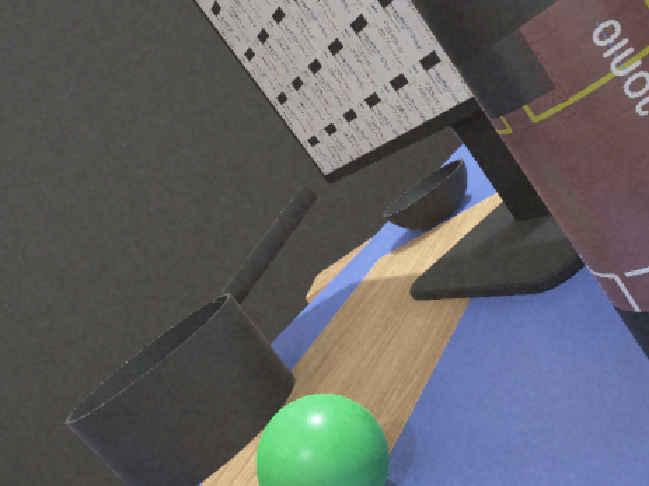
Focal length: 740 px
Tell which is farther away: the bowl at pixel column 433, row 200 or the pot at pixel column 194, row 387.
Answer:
The bowl
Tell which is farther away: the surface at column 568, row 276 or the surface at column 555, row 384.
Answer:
The surface at column 568, row 276
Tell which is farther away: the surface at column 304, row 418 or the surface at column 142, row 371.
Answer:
The surface at column 142, row 371
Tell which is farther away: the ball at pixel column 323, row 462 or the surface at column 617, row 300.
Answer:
The ball at pixel column 323, row 462
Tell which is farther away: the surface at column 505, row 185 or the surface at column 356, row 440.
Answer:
The surface at column 505, row 185
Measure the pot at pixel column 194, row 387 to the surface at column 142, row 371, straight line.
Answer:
Approx. 16.6 cm
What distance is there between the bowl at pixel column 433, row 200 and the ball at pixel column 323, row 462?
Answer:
Approx. 50.5 cm
